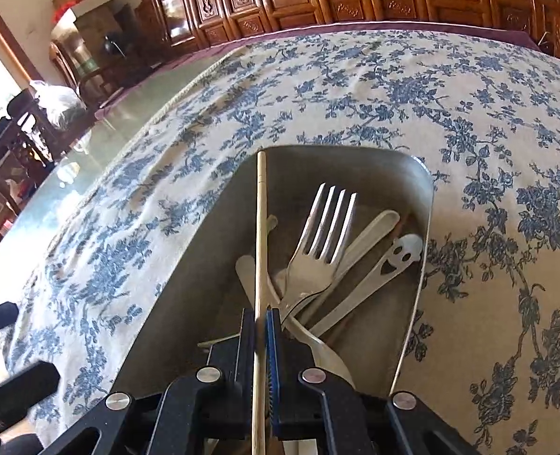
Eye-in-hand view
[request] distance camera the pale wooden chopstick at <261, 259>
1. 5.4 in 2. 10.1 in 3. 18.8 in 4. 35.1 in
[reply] 1
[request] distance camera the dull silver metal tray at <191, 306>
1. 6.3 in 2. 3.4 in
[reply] 1
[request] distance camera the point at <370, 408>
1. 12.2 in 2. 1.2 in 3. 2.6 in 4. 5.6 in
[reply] 3
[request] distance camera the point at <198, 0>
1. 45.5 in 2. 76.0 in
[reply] 1
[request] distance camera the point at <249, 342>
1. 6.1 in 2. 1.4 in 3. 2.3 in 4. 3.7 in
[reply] 4
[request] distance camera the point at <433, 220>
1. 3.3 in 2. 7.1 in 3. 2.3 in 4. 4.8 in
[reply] 2
